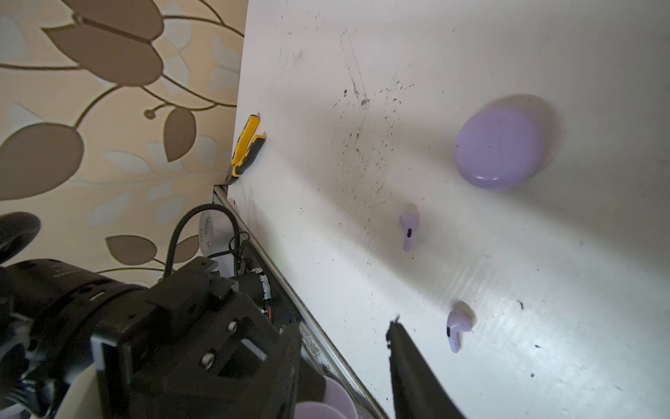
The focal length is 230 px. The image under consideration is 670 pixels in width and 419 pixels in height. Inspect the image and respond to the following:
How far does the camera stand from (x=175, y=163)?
51.8 centimetres

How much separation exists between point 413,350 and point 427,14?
8.83 inches

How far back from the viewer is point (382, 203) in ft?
0.754

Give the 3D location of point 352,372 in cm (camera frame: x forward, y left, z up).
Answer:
(27.1, -1.0, -18.3)

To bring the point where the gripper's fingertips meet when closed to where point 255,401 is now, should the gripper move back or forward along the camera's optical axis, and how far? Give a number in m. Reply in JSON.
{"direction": "back", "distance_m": 0.036}

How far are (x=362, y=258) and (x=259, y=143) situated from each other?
265 millimetres

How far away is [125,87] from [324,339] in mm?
526

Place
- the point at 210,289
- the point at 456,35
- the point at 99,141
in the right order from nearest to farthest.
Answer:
the point at 210,289, the point at 456,35, the point at 99,141

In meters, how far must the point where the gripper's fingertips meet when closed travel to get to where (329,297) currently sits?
0.209

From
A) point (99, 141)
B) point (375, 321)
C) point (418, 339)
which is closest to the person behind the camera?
point (418, 339)

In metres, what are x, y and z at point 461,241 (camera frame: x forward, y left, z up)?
(0.179, -0.090, -0.027)

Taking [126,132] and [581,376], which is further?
[126,132]

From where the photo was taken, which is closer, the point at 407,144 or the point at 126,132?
the point at 407,144

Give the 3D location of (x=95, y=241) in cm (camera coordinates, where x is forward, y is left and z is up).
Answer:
(48.2, 51.0, -7.4)

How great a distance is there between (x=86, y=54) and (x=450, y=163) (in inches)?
22.31

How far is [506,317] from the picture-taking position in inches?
6.33

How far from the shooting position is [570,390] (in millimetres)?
139

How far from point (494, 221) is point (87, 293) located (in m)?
0.262

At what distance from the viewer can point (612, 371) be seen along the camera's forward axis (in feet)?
0.415

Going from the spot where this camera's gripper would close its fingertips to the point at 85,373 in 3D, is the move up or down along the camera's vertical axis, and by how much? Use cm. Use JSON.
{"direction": "down", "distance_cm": 2.1}

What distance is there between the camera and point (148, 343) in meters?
0.115

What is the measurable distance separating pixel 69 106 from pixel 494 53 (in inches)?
23.68

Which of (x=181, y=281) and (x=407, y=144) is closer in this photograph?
(x=181, y=281)

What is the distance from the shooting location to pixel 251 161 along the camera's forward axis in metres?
0.432

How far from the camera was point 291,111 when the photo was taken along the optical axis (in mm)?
337

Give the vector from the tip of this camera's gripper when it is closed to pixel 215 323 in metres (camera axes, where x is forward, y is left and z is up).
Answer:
(0.040, 0.072, -0.014)

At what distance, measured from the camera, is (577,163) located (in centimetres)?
13.3
